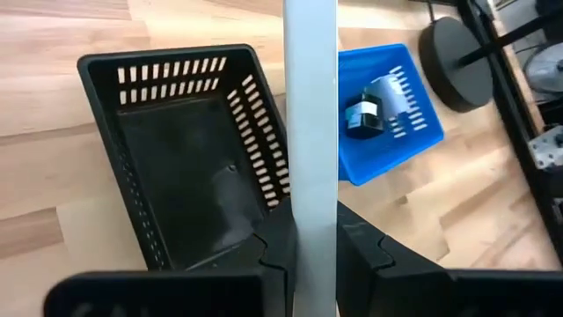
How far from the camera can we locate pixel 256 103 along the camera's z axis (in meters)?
0.219

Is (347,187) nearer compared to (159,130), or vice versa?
(159,130)

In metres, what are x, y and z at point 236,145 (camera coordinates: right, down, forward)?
(-0.041, -0.013, 0.243)

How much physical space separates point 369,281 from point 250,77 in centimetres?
18.5

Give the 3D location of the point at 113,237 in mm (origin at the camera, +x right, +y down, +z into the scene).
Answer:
(-114, 51, 188)

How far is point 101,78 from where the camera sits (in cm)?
17.1

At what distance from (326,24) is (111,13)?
0.728 ft

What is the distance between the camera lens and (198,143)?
8.99 inches

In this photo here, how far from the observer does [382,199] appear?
316 millimetres

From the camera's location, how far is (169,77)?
0.200 m

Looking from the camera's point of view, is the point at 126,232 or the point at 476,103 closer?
the point at 126,232

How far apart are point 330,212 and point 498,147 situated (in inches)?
20.69

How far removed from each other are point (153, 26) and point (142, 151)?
0.107m

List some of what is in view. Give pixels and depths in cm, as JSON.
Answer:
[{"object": "blue basket", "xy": [374, 150], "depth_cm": 32.2}, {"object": "black slotted basket", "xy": [186, 158], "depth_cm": 22.2}, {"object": "card", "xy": [310, 198], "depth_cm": 8.1}]

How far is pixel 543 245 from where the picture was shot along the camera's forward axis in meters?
0.470

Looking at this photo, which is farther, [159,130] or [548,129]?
[548,129]

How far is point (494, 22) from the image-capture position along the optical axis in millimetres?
556

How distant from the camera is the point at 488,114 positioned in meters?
0.486
